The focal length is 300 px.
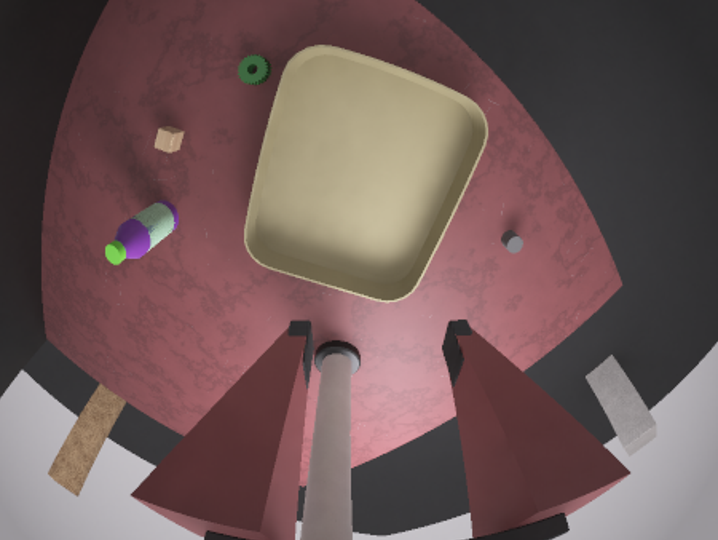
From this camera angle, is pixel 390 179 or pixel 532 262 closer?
pixel 390 179

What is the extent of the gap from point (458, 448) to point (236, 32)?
2.761 meters

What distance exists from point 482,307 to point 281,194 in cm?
39.4

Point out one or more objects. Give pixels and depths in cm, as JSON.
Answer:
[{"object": "bottle", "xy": [142, 232], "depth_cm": 33.9}, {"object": "gear", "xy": [249, 67], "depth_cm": 31.4}, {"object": "block", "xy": [168, 139], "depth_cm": 33.9}, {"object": "tray", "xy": [359, 173], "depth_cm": 40.0}, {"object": "cylinder", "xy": [511, 242], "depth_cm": 42.4}]

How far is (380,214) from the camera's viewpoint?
0.430 metres

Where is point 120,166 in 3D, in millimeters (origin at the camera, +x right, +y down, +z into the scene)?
(-402, -180, 378)

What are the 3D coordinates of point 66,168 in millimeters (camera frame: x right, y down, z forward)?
(-567, -206, 364)

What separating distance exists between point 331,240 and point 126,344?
60.2 centimetres

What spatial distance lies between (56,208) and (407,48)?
2.392 ft

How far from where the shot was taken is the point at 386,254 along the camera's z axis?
0.462 m

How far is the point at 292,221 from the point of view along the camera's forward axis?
435 mm

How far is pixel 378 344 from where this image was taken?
0.558m

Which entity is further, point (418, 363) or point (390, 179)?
point (418, 363)

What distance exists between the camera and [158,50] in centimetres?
29.3

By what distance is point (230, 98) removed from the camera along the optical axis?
0.344 m

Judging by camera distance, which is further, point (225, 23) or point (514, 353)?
point (514, 353)

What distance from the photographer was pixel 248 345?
566mm

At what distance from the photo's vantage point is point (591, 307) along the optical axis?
0.521 meters
